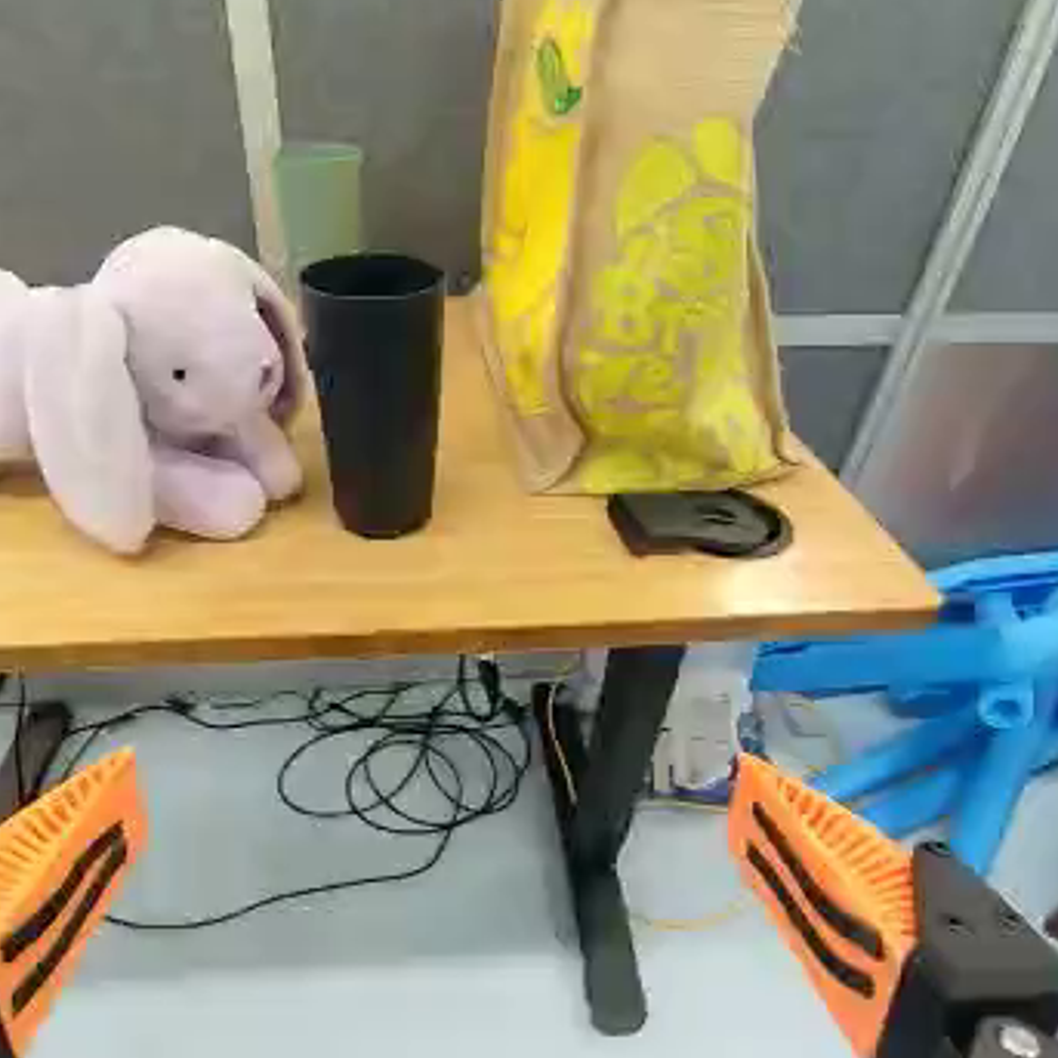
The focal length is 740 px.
Quick question, how long is the black tumbler?
1: 181 millimeters
2: 390 millimeters
3: 84 millimeters
1

Looking at the black tumbler, how wide is it?
1: 128 millimeters
2: 224 millimeters
3: 74 millimeters
3

How far into the scene is the wooden table, counting from the camera?
1: 192 millimeters
2: 469 millimeters
3: 733 millimeters
4: 300 millimeters
2

Work out how far the black tumbler is from the camera's viewpoint.
1: 1575 millimeters
2: 836 millimeters
3: 236 millimeters
4: 444 millimeters
4

